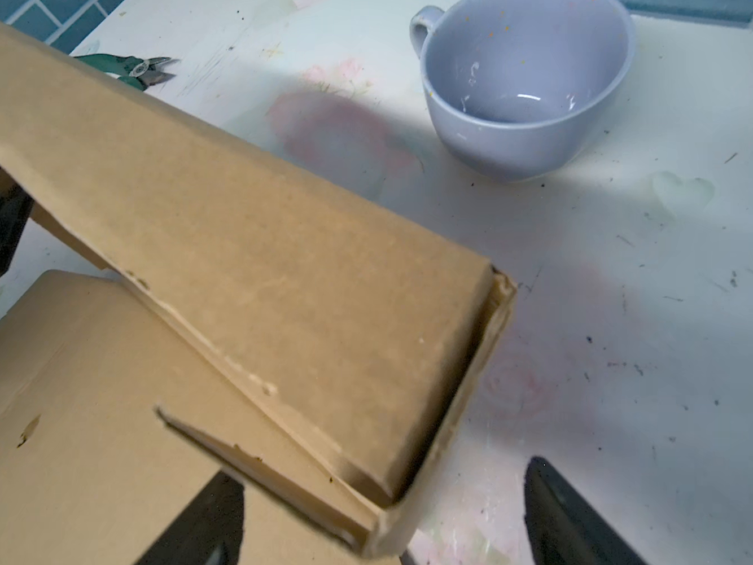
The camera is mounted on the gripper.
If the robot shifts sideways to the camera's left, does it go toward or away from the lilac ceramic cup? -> away from
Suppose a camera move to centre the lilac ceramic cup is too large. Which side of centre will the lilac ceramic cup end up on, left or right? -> left
